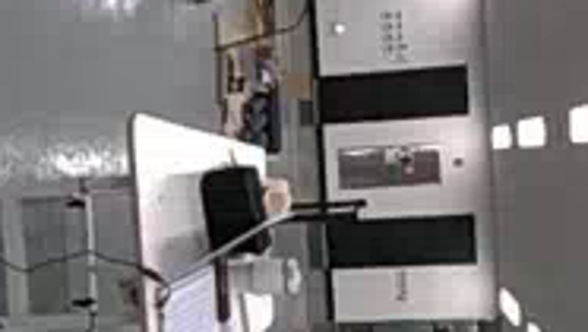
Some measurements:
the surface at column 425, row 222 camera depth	827 cm
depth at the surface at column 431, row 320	832 cm
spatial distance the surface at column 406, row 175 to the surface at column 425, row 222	62 cm
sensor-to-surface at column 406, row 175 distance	824 cm
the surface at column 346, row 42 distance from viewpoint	822 cm
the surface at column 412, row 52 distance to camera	821 cm
